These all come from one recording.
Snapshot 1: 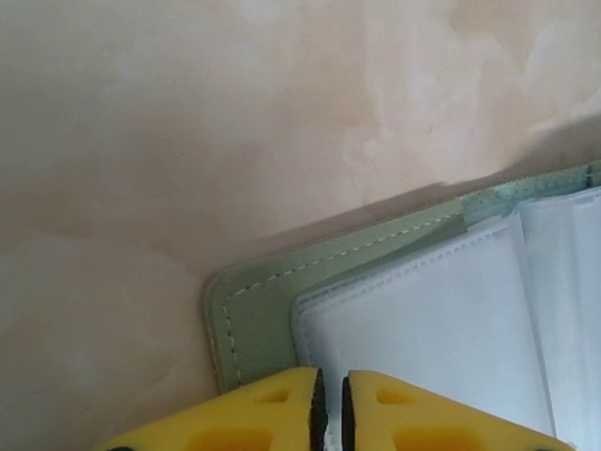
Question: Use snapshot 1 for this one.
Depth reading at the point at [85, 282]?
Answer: Depth: 7.9 cm.

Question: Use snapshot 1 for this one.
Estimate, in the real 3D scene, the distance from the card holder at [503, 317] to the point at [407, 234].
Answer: It's about 3.3 cm.

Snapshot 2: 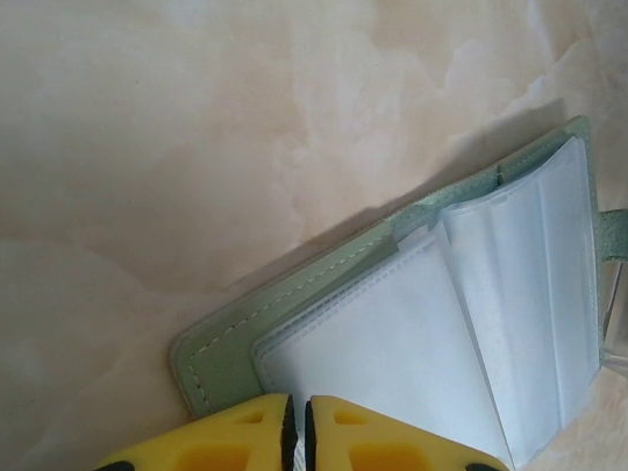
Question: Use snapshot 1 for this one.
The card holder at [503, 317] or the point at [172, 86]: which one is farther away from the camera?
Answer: That would be the card holder at [503, 317].

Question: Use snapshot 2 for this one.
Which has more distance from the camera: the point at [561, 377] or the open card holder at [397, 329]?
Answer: Farther: the point at [561, 377]

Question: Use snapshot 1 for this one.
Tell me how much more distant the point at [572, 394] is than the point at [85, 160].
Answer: It's 6.0 cm farther away.

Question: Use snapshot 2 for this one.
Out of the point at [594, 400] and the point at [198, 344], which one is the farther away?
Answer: The point at [594, 400], I'd say.

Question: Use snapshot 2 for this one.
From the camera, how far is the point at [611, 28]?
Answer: The camera is 19.1 cm from the point at [611, 28].

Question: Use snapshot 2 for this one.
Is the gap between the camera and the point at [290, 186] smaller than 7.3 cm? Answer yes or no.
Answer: No.

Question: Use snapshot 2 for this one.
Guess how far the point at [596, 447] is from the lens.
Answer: Roughly 21.7 cm from the viewpoint.

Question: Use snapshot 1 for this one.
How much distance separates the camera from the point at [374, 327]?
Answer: It's roughly 10.3 cm from the lens.

